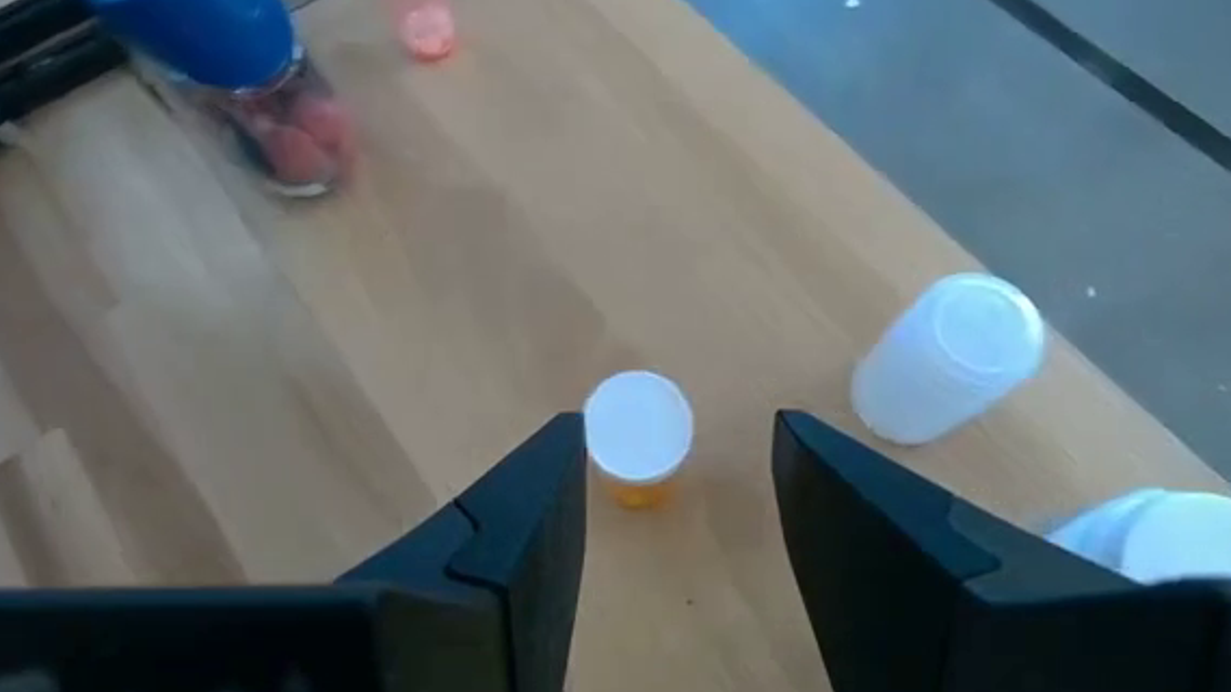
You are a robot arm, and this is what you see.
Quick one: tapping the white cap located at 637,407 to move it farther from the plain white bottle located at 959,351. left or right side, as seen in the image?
right

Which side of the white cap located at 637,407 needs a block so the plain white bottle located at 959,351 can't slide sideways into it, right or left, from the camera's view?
right

